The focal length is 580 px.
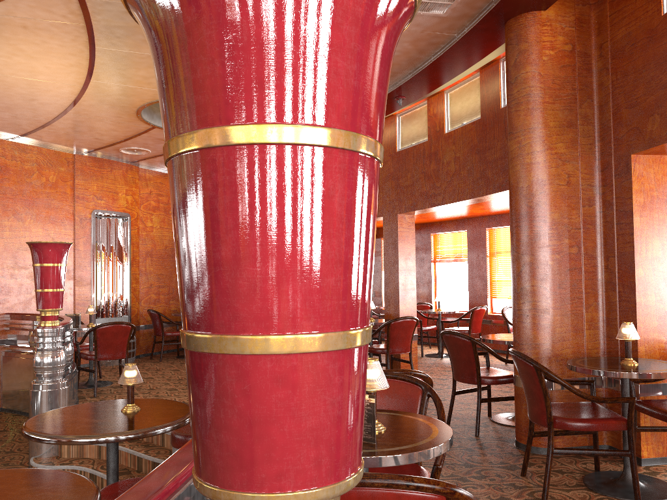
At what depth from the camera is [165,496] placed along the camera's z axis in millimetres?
1079

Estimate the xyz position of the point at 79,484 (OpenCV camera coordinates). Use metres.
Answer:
(-0.88, 0.78, 2.00)

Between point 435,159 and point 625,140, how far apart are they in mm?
2812

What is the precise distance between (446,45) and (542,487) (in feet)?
11.3

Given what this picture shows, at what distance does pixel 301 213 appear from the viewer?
2.07 ft

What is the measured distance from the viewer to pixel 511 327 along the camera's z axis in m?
8.23

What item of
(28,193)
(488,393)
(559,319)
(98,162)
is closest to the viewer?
(559,319)

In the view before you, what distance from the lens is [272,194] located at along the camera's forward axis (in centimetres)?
62

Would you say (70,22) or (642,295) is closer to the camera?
(642,295)

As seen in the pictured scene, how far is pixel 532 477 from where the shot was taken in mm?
3594

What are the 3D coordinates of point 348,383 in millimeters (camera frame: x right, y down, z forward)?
(18, 147, 677)

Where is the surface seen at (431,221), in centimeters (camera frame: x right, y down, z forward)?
(175, -66, 1029)

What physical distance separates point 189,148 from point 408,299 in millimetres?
6779

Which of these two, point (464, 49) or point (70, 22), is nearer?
point (70, 22)

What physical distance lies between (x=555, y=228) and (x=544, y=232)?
9 centimetres

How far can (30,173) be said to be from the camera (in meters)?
7.94

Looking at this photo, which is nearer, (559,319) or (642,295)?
(642,295)

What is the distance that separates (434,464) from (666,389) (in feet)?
8.25

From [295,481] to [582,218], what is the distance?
397 cm

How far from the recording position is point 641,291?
3.82 m

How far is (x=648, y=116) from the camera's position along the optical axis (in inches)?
145

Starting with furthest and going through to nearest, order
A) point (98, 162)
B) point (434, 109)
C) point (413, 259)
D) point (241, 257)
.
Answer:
point (98, 162), point (413, 259), point (434, 109), point (241, 257)

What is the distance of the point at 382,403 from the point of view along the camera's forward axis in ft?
8.70
